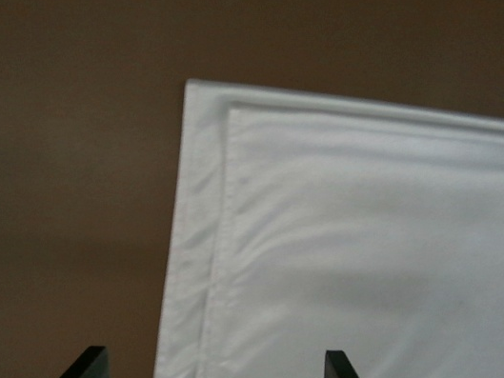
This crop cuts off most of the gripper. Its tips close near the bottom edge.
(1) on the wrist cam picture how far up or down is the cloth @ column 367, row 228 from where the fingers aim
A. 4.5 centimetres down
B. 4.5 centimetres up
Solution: B
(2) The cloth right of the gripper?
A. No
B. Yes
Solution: B
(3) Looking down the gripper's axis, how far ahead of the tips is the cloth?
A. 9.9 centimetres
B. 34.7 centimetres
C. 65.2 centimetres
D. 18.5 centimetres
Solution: D
